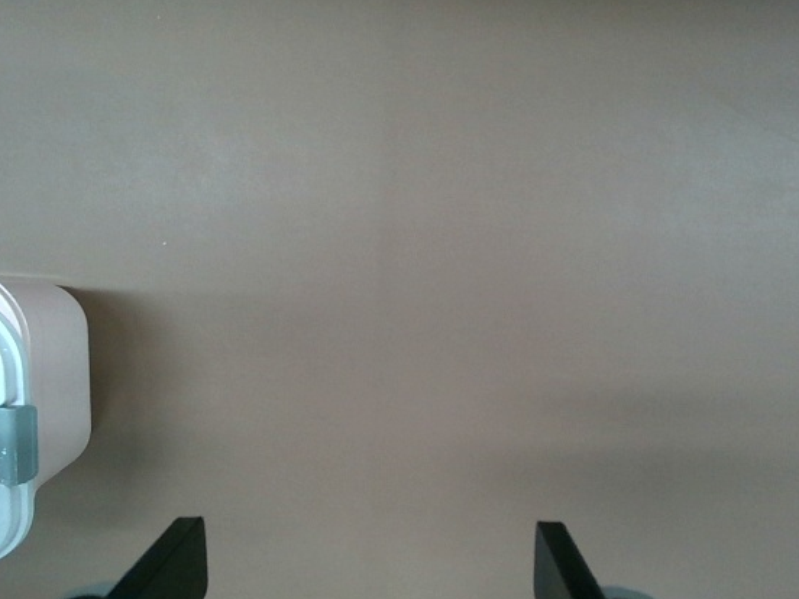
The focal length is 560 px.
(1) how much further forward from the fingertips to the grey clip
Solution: Around 27.3 centimeters
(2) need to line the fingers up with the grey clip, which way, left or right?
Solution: Left
